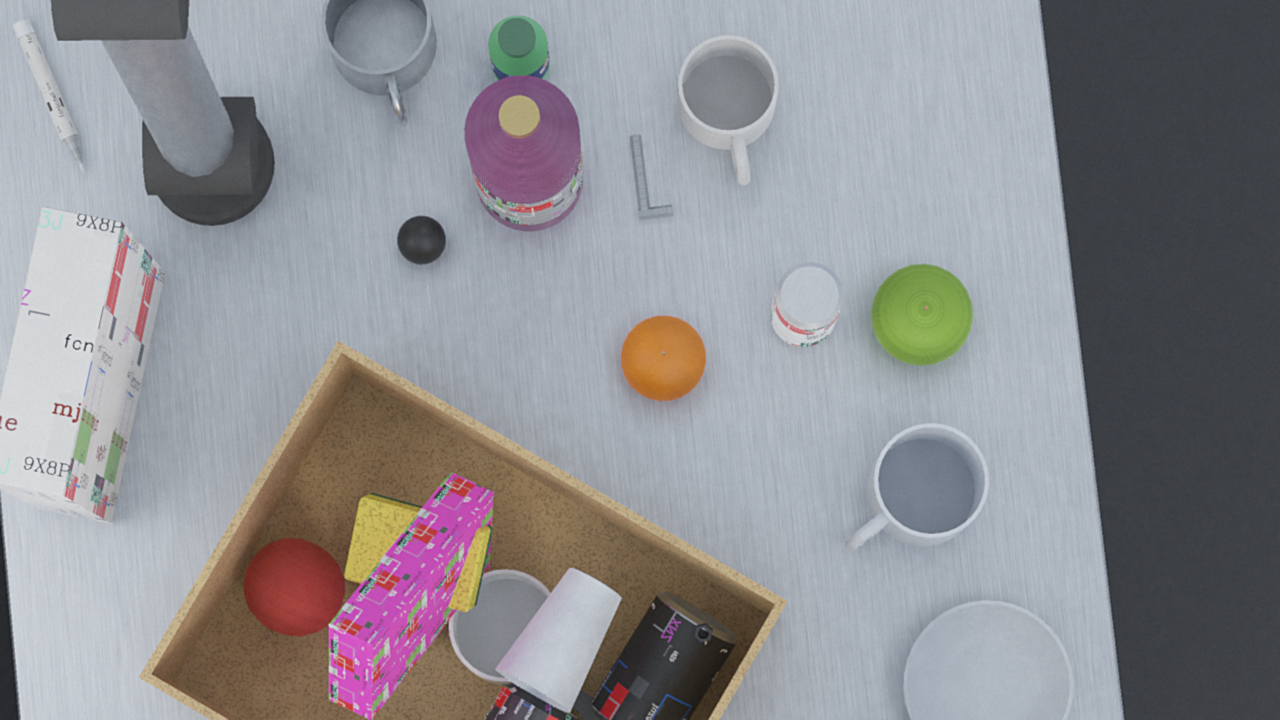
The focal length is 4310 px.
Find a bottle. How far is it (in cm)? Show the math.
Position in the image: (518, 48)
Edges: (488, 47), (547, 46)
Size in the image = sqrt((547 - 488)^2 + (47 - 46)^2) = 59 px
Actual size: about 4.7 cm
Distance from the camera = focal length * actual size / size in the image = 4310 * 4.7 / 59 = 343.3 cm
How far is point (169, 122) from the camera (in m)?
3.184
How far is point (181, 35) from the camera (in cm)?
287.3
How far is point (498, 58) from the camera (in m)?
3.427
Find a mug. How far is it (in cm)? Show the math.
Position in the image: (924, 487)
Edges: (907, 543), (948, 426)
Size in the image = sqrt((948 - 907)^2 + (543 - 426)^2) = 124 px
Actual size: about 10.0 cm
Distance from the camera = focal length * actual size / size in the image = 4310 * 10.0 / 124 = 347.6 cm
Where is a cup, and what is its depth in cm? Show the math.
Position in the image: (561, 640)
Edges: (530, 693), (595, 579)
Size in the image = sqrt((595 - 530)^2 + (693 - 579)^2) = 131 px
Actual size: about 10.1 cm
Distance from the camera = focal length * actual size / size in the image = 4310 * 10.1 / 131 = 332.3 cm
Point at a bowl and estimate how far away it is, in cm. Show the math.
Position in the image: (988, 667)
Edges: (907, 660), (1068, 660)
Size in the image = 1068 - 907 = 161 px
Actual size: about 12.8 cm
Distance from the camera = focal length * actual size / size in the image = 4310 * 12.8 / 161 = 342.7 cm
